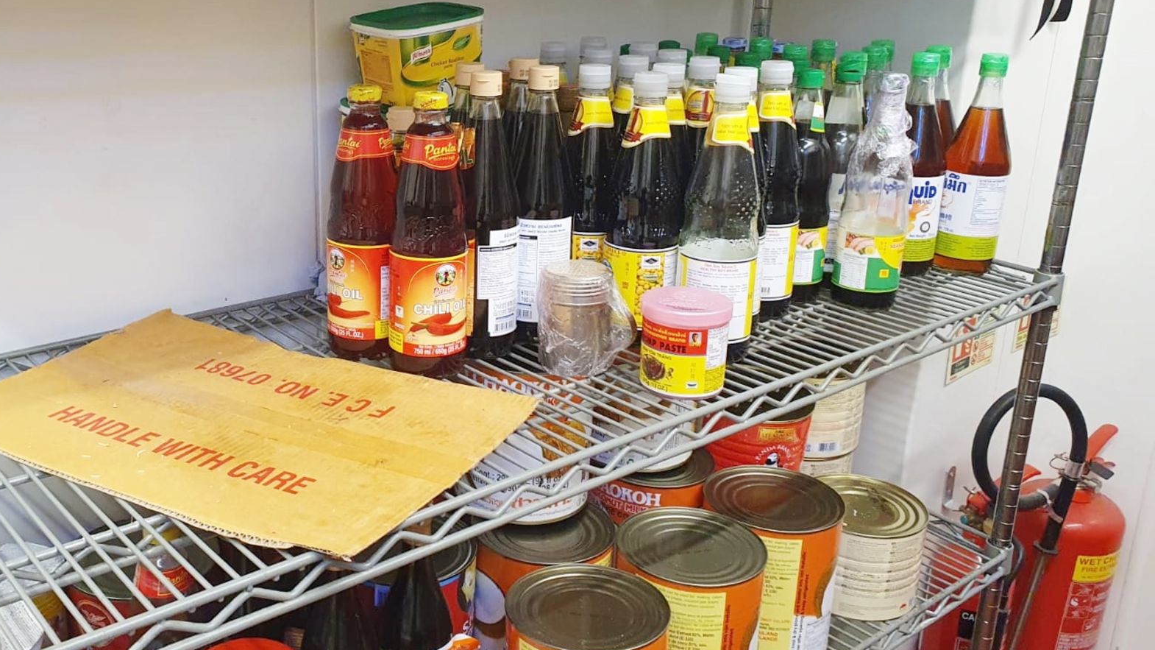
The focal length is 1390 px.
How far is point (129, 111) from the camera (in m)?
1.43
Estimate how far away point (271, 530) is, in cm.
106.5
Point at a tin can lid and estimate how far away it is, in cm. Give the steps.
Location: (588, 610)
Edge pixels: (507, 603), (668, 615)
Size in the image = sqrt((668 - 507)^2 + (615 - 603)^2) = 161 px
True size ≈ 15.2 cm
Distance = focal length * true size / size in the image = 1390 * 15.2 / 161 = 131.2 cm
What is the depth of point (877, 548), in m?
1.63
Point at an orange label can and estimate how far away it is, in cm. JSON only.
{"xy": [700, 610], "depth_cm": 136.0}
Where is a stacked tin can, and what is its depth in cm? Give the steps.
Location: (877, 548)
Edge pixels: (875, 478), (878, 620)
Size in the image = sqrt((878 - 875)^2 + (620 - 478)^2) = 142 px
True size ≈ 16.7 cm
Distance = focal length * true size / size in the image = 1390 * 16.7 / 142 = 163.5 cm
